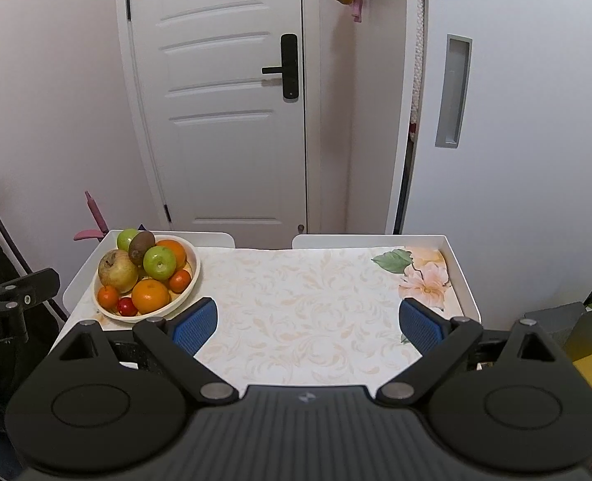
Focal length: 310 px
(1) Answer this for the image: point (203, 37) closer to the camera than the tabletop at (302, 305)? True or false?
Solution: false
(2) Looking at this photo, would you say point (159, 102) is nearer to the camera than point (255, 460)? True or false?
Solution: false
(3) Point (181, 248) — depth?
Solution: approx. 49.4 centimetres
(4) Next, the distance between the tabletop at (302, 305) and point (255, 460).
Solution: approx. 41.1 centimetres
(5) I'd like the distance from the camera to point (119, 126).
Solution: approx. 113.8 centimetres
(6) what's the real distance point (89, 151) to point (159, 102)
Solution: approx. 40.5 centimetres
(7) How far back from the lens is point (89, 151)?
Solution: approx. 96.7 centimetres
